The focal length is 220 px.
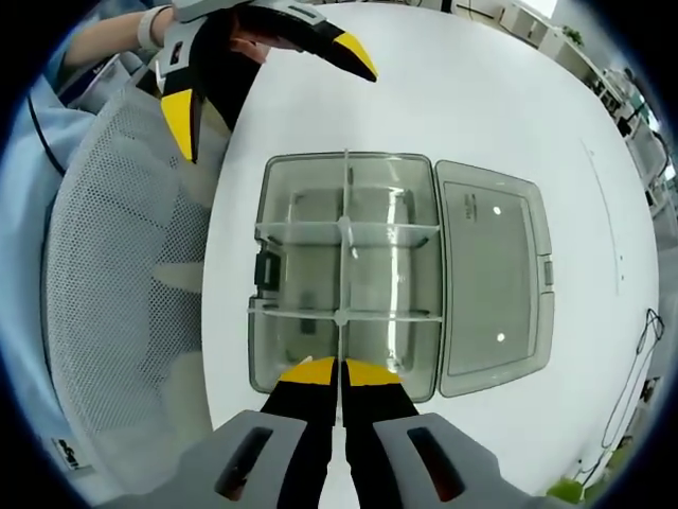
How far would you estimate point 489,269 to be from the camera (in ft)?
0.451

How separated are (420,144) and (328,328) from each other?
0.184 m

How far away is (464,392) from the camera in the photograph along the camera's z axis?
0.112 m

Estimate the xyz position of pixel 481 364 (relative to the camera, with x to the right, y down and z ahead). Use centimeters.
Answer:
(10.2, 7.5, 12.5)

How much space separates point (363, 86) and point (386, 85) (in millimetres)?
27

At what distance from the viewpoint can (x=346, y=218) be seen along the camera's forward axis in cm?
12.6

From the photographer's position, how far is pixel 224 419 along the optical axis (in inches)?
6.25

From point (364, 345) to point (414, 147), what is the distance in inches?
7.08

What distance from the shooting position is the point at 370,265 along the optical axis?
0.170 metres

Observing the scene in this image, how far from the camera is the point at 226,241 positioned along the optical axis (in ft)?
0.614

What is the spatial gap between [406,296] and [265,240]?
0.359ft

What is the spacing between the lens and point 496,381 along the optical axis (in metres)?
0.115

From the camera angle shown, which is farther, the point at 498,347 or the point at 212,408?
the point at 212,408

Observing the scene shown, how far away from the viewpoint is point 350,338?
162mm

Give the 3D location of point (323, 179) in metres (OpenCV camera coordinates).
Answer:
(-0.013, -0.063, 0.171)

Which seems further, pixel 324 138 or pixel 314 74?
pixel 314 74

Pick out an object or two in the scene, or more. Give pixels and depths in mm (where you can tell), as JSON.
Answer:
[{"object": "open plastic box", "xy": [318, 160], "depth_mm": 144}, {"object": "clear divider", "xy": [343, 196]}, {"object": "lid", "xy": [493, 276], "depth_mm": 137}]

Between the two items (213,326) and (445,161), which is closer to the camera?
(445,161)
